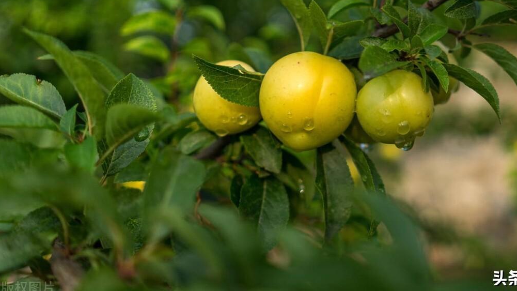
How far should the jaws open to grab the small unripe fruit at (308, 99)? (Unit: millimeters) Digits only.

40

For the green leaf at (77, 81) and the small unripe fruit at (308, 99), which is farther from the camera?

small unripe fruit

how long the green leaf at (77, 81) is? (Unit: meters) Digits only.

0.044

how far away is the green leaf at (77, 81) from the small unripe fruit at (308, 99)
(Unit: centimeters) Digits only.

9.0

